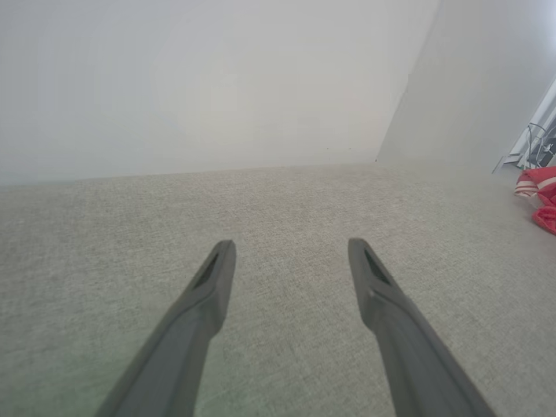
Which is nearest the camera out of the point at x=363, y=65 and the pale wall at x=158, y=87?
A) the point at x=363, y=65 B) the pale wall at x=158, y=87
B
How far does the camera sit from the point at x=454, y=304?
A) 18.6 cm B) 31.7 cm
A
Distance of the point at x=483, y=244 from camera < 50 cm?
A) No B) Yes
B
How far off is the point at x=545, y=282 from the point at x=353, y=157?
A) 44.9 cm B) 19.2 cm C) 29.4 cm
A
Work out which of the point at x=545, y=282 and the point at x=165, y=267 is closer to the camera.
A) the point at x=545, y=282 B) the point at x=165, y=267
B
